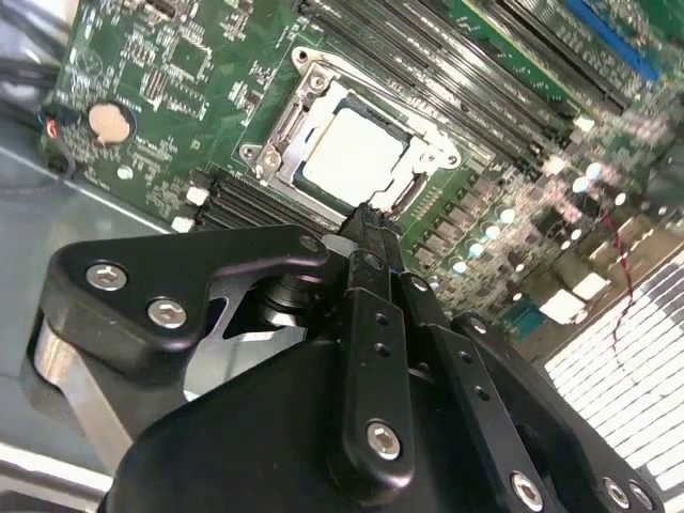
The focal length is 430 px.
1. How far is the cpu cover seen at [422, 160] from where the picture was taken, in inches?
9 inches
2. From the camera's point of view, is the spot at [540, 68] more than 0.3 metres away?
no
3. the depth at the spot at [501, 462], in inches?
3 inches
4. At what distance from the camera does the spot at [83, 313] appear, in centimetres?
6 centimetres
